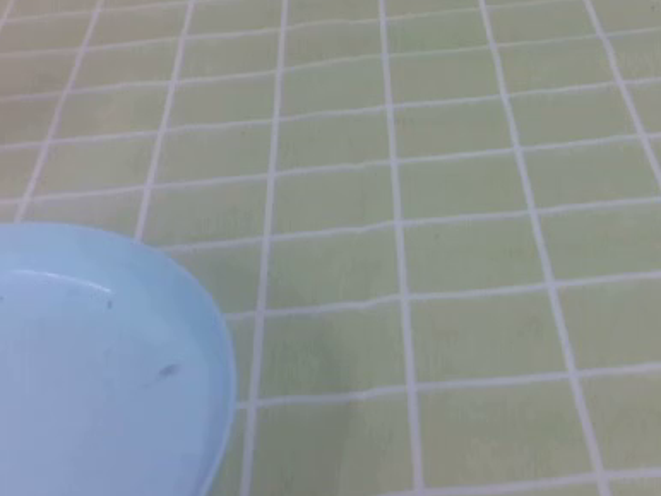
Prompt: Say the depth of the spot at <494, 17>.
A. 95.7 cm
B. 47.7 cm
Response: B.

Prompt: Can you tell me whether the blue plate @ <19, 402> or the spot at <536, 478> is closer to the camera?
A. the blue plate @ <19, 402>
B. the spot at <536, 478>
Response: B.

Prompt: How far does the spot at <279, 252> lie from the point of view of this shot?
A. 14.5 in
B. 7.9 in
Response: A.

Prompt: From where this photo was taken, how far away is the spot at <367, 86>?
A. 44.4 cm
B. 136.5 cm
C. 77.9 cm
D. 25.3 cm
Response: A.

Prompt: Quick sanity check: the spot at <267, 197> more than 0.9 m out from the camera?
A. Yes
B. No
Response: B.

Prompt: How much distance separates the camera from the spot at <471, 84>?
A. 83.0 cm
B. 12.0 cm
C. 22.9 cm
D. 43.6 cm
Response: D.

